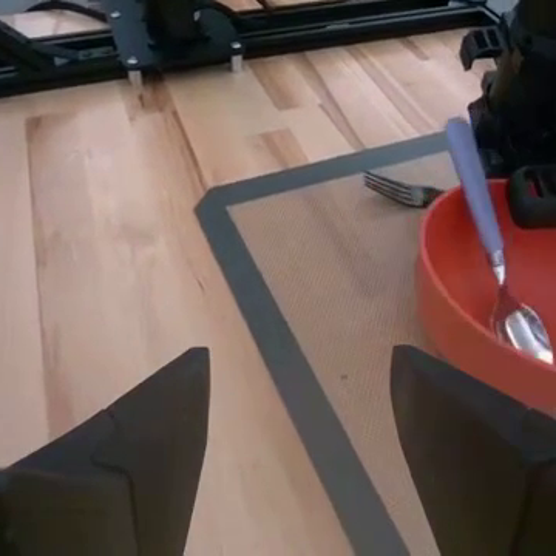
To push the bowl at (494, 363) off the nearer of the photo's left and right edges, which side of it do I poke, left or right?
left
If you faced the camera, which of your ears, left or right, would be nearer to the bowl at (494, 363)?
left
